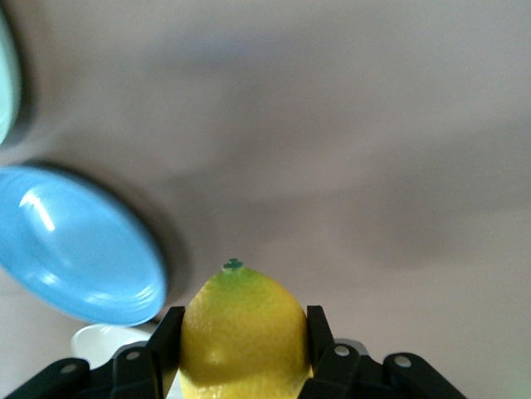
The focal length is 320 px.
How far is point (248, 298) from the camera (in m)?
0.133
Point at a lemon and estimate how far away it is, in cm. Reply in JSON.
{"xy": [244, 336], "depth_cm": 12.2}
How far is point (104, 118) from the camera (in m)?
0.234
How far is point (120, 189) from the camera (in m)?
0.270
